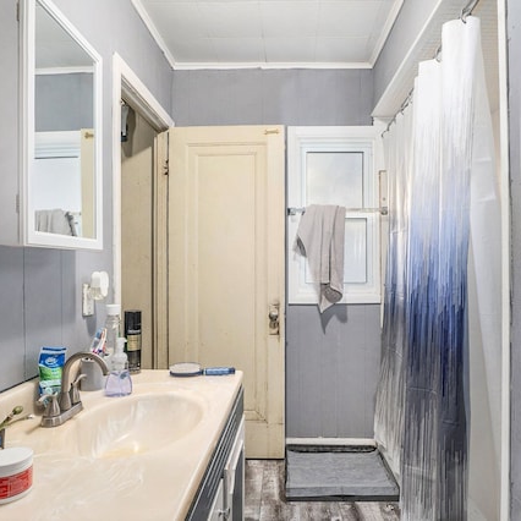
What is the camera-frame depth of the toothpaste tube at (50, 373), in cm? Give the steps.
Edge pixels: (52, 346), (51, 394)
Physical size across the line of sight ≈ 13.0 cm
Size in the image = √((52 − 51)² + (394 − 346)²) = 48 px
Focal length ≈ 420 px
Depth = focal length × physical size ÷ size in the image = 420 × 13.0 ÷ 48 = 113.8 cm
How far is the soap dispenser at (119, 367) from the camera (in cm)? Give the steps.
Edge pixels: (118, 337), (118, 396)
Physical size across the line of sight ≈ 18.3 cm
Size in the image = 396 − 337 = 59 px
Depth = focal length × physical size ÷ size in the image = 420 × 18.3 ÷ 59 = 130.3 cm
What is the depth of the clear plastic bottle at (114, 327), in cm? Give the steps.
Edge pixels: (113, 303), (110, 356)
Physical size across the line of sight ≈ 18.4 cm
Size in the image = √((113 − 110)² + (356 − 303)²) = 53 px
Depth = focal length × physical size ÷ size in the image = 420 × 18.4 ÷ 53 = 145.8 cm
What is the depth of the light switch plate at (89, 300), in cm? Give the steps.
Edge pixels: (88, 284), (88, 316)
Physical size across the line of sight ≈ 11.6 cm
Size in the image = 316 − 284 = 32 px
Depth = focal length × physical size ÷ size in the image = 420 × 11.6 ÷ 32 = 152.2 cm
